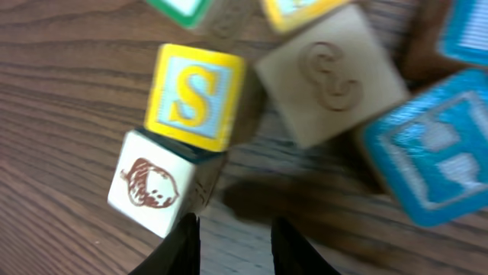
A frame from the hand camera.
Input: If the hand sits mid-frame, which side of it, right or left, has less room to spare because of the blue-faced cube at (424, 142)?
A: right B: left
Output: A
Input: If the image is revealed gradually from the bottom up, which of the white picture cube at (331, 79) or the blue-faced cube at (424, 142) appears first?
A: the blue-faced cube B: the white picture cube
Output: A
Input: To shift a zoomed-in viewing window from the blue-faced cube at (424, 142) over to the white picture cube at (331, 79), would the window move left or right?
A: left B: right
Output: A
Input: Scanning the photo bottom row first and moving up, which gets encountered later, the blue-faced cube at (424, 142) or the white picture cube at (331, 79)?
A: the white picture cube B: the blue-faced cube
Output: A
